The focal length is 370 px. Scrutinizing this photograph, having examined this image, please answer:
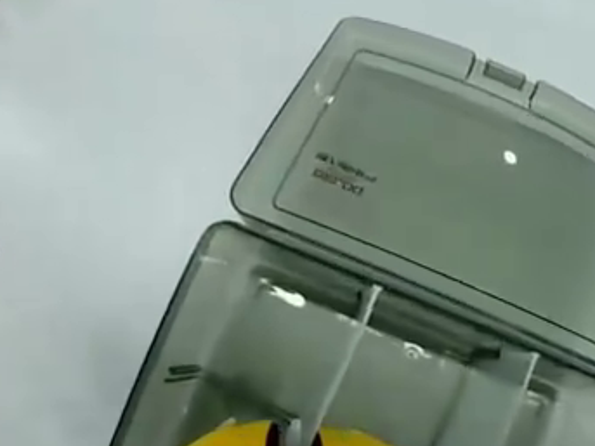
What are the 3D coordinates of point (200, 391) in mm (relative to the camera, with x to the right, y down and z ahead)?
(-42, 71, 141)

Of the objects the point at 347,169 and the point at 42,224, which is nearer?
the point at 347,169

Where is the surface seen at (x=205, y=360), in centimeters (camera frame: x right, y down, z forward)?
(-3.9, 5.8, 14.5)

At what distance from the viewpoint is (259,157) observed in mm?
132

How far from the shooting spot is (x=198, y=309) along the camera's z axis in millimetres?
122

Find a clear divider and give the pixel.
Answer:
(342, 358)

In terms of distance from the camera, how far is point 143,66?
0.705 feet

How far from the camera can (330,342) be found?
0.465ft

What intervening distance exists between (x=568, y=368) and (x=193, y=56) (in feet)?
0.81

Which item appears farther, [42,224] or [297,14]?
[297,14]

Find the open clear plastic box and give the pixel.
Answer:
(172, 368)

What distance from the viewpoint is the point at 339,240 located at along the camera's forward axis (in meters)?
0.12

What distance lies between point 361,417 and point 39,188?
0.23 metres

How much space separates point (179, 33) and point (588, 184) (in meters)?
0.26

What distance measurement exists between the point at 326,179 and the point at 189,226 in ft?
0.24

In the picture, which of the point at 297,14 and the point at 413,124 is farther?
the point at 297,14

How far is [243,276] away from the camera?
15.6cm

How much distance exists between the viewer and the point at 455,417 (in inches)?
4.87

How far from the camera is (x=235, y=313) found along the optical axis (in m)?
0.15
